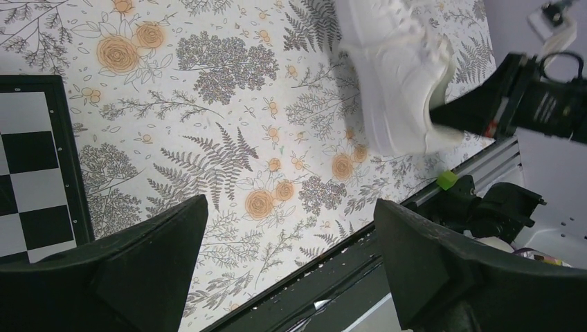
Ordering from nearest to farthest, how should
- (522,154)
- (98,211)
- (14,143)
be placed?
(14,143), (98,211), (522,154)

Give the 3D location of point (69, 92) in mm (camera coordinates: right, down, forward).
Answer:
(-229, -78, 299)

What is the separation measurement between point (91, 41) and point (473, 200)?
23.55 inches

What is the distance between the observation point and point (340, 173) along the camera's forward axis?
1.526 ft

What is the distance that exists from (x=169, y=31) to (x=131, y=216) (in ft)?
0.711

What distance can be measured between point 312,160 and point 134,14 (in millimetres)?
281

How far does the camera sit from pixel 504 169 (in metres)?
0.692

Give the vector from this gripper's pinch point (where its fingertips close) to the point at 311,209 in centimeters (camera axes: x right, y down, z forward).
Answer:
(2.7, 4.2, 29.2)

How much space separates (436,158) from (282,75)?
0.351 meters

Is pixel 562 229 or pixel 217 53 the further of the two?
pixel 562 229

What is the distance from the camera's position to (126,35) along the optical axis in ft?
1.056

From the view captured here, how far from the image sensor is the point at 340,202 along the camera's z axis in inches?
18.39

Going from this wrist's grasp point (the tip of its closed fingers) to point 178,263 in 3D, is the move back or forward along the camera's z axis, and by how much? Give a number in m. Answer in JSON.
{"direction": "back", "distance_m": 0.033}

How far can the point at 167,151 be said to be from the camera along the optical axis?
1.131 feet

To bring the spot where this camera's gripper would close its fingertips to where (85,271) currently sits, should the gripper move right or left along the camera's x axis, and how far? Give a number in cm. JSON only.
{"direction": "left", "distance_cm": 4.4}

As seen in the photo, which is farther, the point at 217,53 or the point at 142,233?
the point at 217,53

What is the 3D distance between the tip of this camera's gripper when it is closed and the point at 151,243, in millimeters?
70

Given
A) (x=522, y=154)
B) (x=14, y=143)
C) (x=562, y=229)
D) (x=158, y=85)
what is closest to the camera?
(x=14, y=143)

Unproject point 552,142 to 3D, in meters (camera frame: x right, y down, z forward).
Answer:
(0.584, -0.060, 0.667)

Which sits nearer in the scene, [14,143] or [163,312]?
[163,312]

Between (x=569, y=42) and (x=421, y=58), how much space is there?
0.159 meters

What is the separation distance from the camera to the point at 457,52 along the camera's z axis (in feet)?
1.973

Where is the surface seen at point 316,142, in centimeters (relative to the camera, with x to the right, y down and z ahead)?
(3.2, -4.0, 44.3)

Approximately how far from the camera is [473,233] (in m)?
0.501

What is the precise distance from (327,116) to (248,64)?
13.9cm

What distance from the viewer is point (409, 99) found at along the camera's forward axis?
37.5 centimetres

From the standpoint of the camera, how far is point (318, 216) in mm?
448
